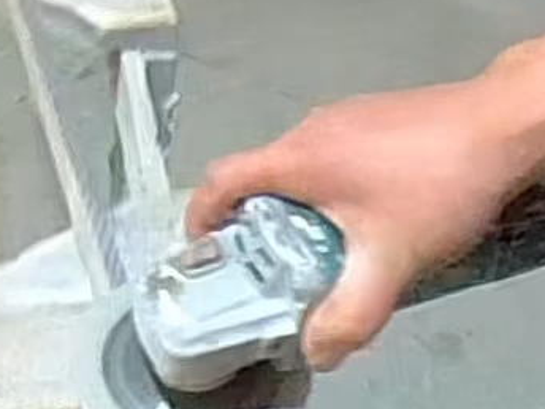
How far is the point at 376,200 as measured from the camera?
0.415m

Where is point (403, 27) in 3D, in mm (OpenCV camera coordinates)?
(308, -416, 2418)

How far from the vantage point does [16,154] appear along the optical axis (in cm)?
183.9

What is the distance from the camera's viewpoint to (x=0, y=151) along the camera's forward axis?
1.823 metres

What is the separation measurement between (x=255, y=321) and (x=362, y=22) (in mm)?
2050

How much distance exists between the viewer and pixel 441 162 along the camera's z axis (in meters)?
0.408

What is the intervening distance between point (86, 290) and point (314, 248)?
181 millimetres

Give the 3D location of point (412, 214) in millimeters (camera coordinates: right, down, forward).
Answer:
(56, 4, 412)

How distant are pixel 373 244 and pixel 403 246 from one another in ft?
0.040

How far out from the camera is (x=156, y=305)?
0.432 meters

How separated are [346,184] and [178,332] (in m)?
0.091

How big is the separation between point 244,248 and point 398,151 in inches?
3.02

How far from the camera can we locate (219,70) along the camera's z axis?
221.0 cm

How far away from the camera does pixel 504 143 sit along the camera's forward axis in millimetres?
402

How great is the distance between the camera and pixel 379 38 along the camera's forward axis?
237.4 cm

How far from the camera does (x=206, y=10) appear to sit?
2332 millimetres

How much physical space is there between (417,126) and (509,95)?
0.126 feet

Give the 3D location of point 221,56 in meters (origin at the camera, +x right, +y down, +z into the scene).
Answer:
(-0.111, -0.320, 2.226)
